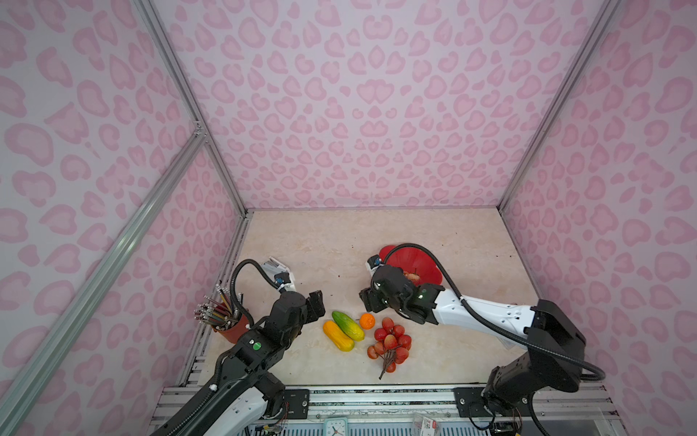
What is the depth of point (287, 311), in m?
0.56
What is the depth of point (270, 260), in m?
1.04
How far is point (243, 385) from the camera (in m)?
0.50
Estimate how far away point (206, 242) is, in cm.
100.5
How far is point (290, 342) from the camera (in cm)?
59.6
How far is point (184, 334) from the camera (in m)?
0.87
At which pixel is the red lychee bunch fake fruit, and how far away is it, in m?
(391, 344), 0.766 m
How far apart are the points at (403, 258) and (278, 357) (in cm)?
61.5
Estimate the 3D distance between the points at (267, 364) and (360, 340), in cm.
37.1
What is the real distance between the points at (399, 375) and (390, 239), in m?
0.51
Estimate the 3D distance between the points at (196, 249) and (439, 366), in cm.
88.7
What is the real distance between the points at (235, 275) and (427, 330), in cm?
62.4
